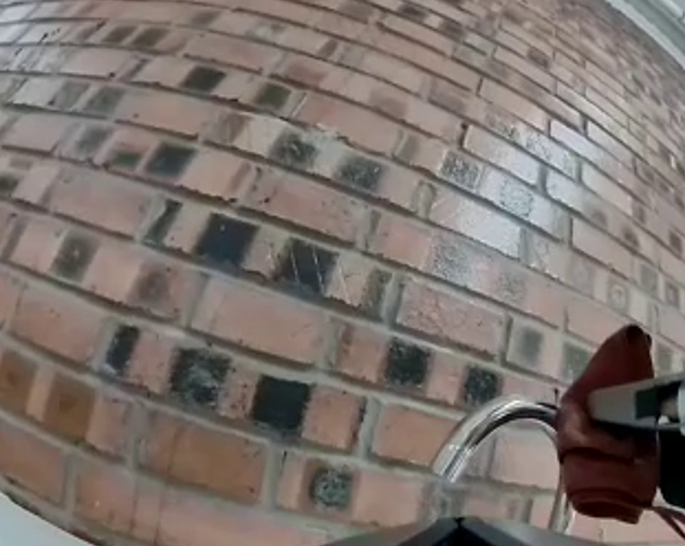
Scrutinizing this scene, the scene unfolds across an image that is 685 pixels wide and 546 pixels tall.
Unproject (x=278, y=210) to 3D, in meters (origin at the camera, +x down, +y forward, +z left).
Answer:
(-0.061, 0.342, 0.062)

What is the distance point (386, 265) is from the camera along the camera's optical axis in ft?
1.082

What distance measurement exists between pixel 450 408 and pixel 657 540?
39.1 centimetres

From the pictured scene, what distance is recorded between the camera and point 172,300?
0.988 feet

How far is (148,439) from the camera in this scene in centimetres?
25.4

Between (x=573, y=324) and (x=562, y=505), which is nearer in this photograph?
(x=562, y=505)

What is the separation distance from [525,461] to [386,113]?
43.0 centimetres

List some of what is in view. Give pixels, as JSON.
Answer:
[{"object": "cloth", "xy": [606, 452]}]

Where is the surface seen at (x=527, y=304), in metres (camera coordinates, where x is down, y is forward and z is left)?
(0.028, 0.329, -0.201)

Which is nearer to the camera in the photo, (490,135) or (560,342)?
(560,342)

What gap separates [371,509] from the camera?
24.0 centimetres

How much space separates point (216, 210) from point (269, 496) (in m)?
0.262

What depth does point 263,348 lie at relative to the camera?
11.42 inches

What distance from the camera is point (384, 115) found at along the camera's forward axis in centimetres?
40.6

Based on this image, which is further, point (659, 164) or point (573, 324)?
point (659, 164)

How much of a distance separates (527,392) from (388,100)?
15.24 inches

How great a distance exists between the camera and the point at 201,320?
0.972 feet

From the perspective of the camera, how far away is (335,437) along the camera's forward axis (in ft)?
0.868
